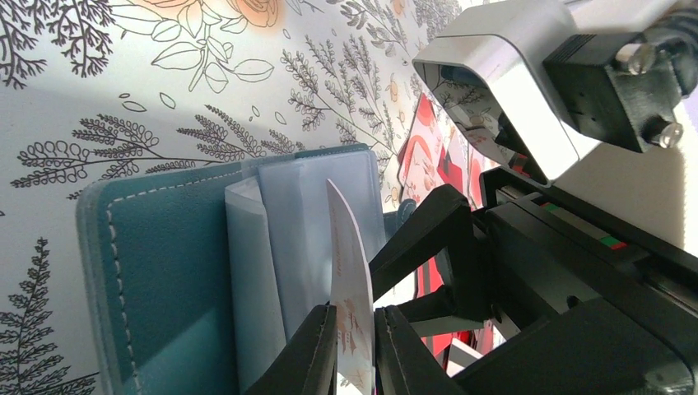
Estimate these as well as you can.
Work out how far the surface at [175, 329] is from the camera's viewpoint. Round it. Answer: Close to 0.10 meters.
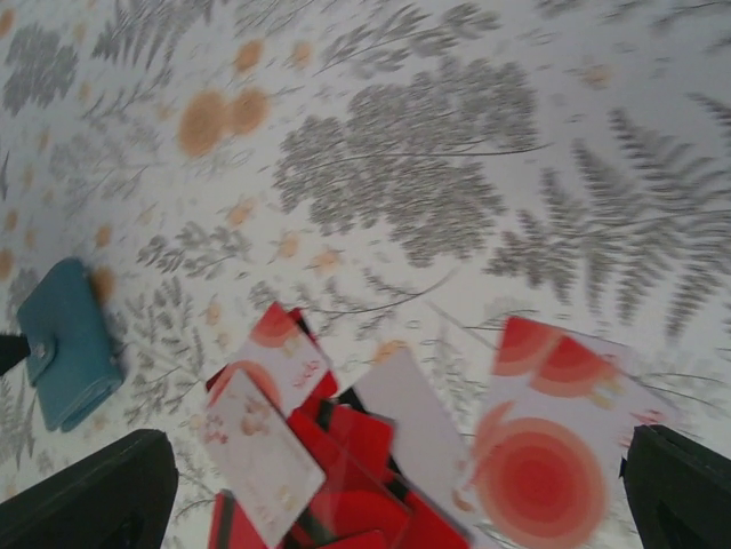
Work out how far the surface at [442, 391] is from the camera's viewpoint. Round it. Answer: Close to 0.23 meters.
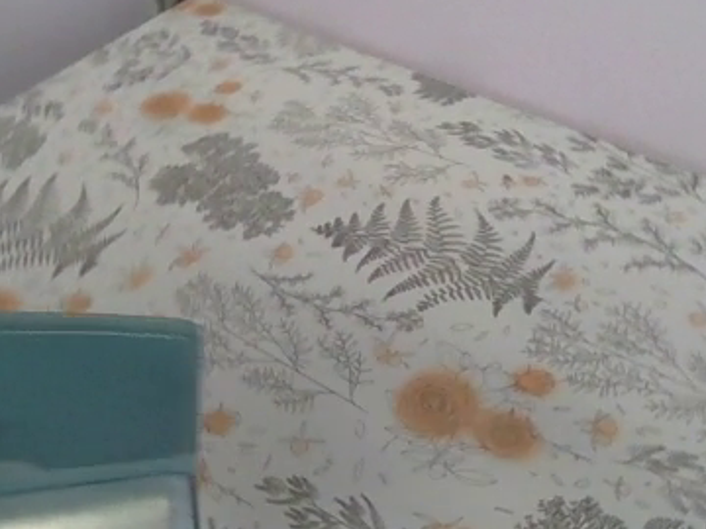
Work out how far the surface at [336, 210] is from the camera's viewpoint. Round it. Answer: Close to 0.58 meters.
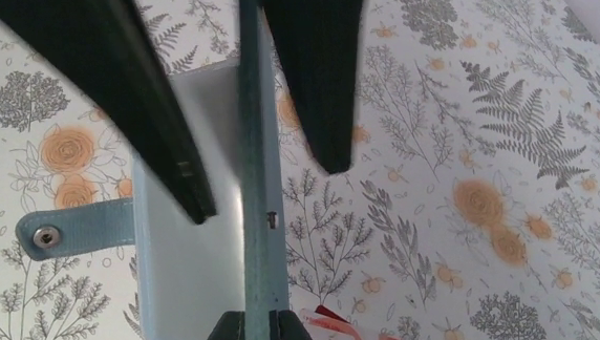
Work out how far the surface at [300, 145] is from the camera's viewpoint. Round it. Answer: Close to 0.38 meters.
